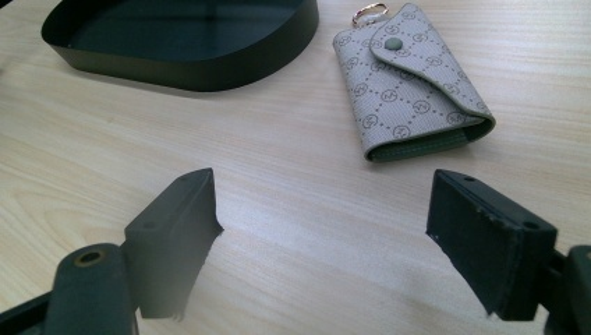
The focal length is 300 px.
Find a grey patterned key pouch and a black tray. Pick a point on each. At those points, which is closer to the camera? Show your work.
Grey patterned key pouch: pixel (421, 112), depth ≈ 15.6 cm
Black tray: pixel (187, 45), depth ≈ 27.7 cm
Comparison: 15.6 < 27.7
Closer: grey patterned key pouch
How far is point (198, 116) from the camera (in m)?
0.22
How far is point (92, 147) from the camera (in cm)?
23.0
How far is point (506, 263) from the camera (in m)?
0.07
